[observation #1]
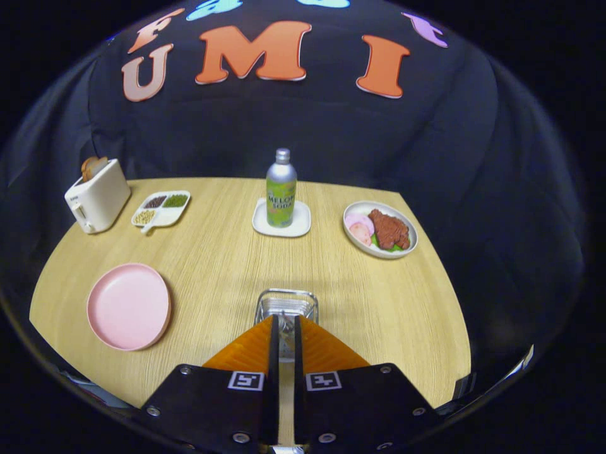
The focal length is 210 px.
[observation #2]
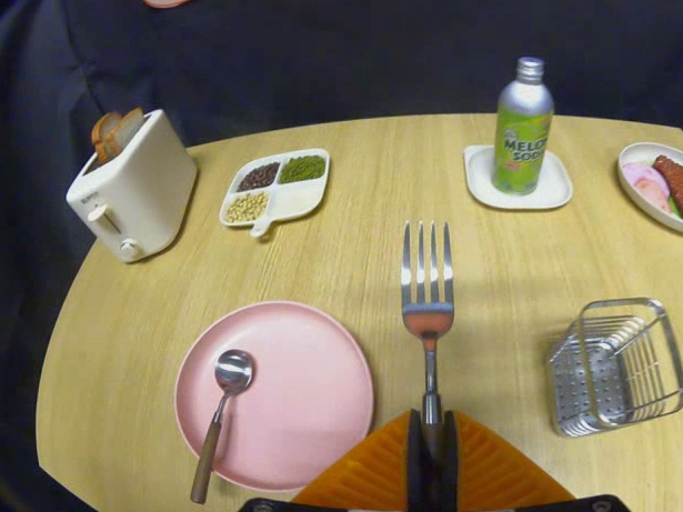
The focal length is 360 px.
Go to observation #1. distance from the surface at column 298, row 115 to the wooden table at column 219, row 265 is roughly 0.542 metres
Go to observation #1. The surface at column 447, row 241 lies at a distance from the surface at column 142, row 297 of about 1.024 metres.
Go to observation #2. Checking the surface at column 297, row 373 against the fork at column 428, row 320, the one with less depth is the fork at column 428, row 320.
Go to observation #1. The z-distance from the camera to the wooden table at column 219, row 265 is 0.383 metres.
